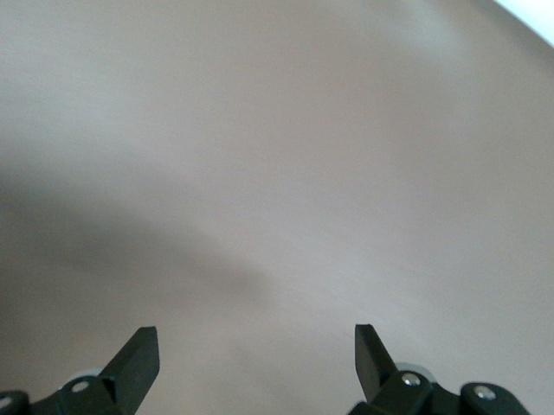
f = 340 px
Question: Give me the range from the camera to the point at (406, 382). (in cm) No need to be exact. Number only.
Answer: 10

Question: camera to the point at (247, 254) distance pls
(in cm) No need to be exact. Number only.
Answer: 26

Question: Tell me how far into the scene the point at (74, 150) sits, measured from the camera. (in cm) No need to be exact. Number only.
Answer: 25

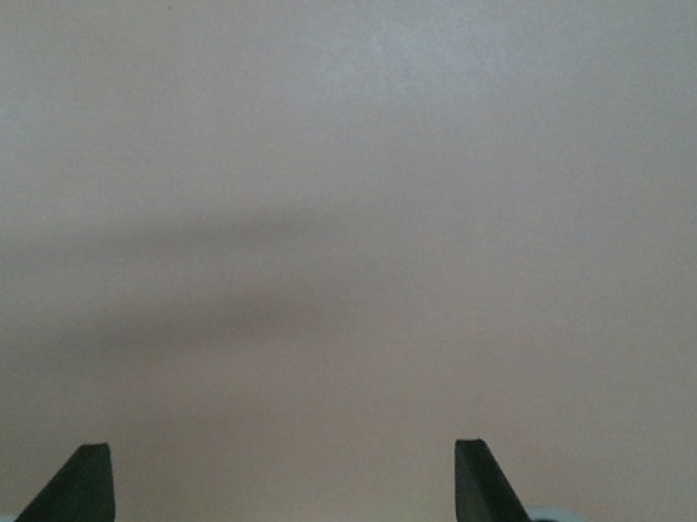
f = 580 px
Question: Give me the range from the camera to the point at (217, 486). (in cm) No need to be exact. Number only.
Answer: 70

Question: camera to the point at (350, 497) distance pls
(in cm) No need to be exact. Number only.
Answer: 71

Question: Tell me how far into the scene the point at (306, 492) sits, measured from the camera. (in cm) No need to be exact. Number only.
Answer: 71

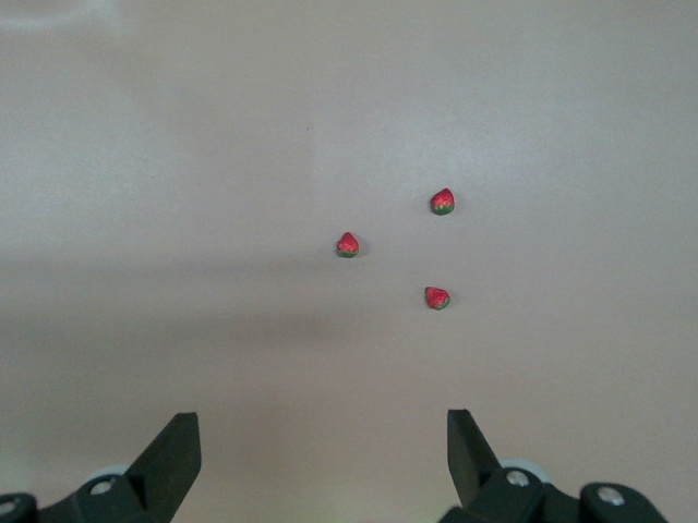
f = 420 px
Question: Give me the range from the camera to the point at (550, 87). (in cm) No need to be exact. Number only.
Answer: 58

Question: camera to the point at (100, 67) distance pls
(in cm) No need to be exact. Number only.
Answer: 62

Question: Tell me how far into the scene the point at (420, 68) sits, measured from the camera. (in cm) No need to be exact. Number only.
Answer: 58

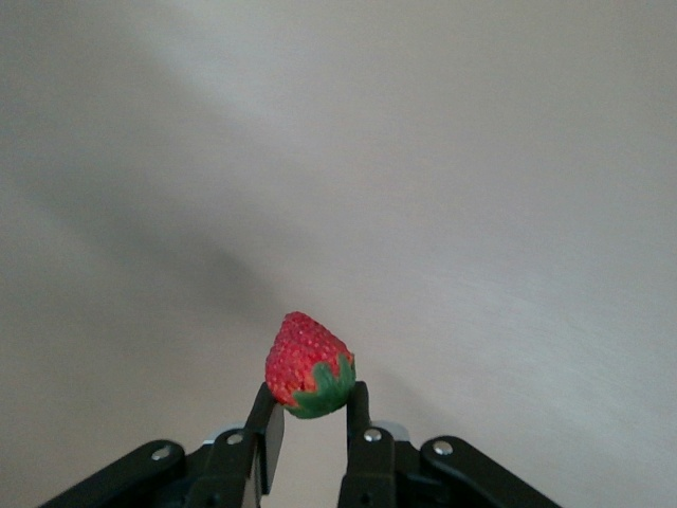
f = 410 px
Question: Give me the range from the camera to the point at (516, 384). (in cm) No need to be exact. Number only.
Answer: 26

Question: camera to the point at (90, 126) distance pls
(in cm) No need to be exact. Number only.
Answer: 28

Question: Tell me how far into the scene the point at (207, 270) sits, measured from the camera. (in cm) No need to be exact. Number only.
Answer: 27

